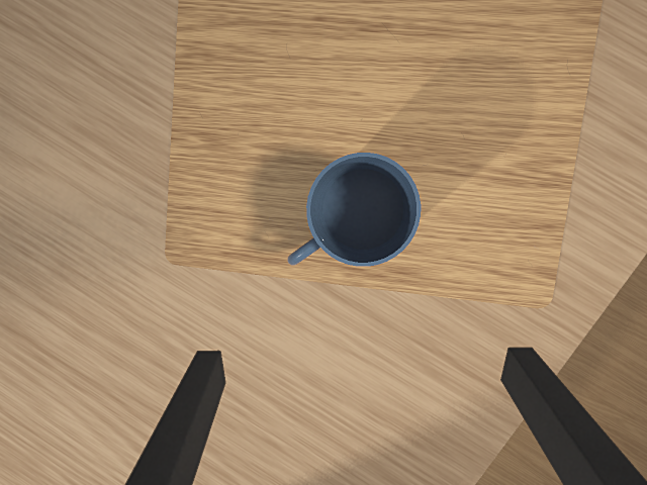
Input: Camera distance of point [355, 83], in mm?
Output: about 355 mm
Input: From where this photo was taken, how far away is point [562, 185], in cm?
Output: about 34.3 cm
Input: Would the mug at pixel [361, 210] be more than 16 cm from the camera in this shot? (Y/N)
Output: Y
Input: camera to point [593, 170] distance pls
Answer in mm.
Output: about 341 mm
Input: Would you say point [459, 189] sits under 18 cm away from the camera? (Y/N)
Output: N
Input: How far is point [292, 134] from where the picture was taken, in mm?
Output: about 366 mm
